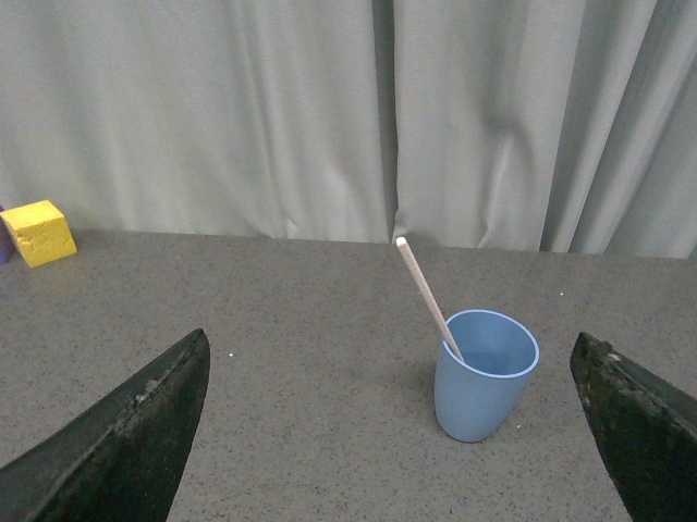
**Question:** What depth does the camera see pixel column 592, row 293 at?
**Answer:** Estimated at 24.2 in.

**Question:** Camera-to-blue cup near column 484, row 375 range?
**Answer:** 12.8 in.

**Question:** Camera-to-pixel column 502, row 344 range?
**Answer:** Its depth is about 14.9 in.

**Question:** More than 32 in between the camera and pixel column 624, row 163?
**Answer:** no

**Question:** The blue cup near column 484, row 375 to pixel column 592, row 293, how far?
**Answer:** Best guess: 15.1 in.

**Question:** What depth does the camera see pixel column 577, row 28 at?
**Answer:** Depth: 19.5 in.

